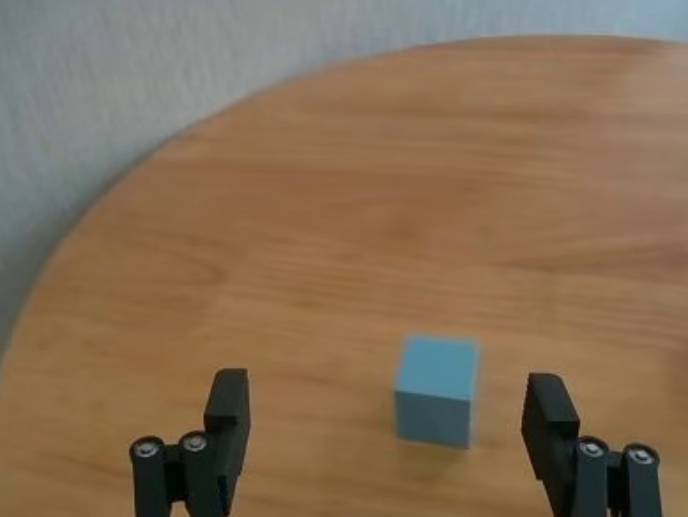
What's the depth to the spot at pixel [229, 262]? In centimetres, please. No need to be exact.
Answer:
39 cm from the camera.
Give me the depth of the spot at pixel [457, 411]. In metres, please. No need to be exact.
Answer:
Estimated at 0.27 m.
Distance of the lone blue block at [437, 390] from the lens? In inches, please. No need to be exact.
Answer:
Looks like 10 in.
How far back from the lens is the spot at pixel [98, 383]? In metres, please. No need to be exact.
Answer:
Somewhere near 0.32 m.
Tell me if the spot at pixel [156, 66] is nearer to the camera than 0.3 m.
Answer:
No.
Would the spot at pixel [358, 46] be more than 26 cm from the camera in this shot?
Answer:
Yes.
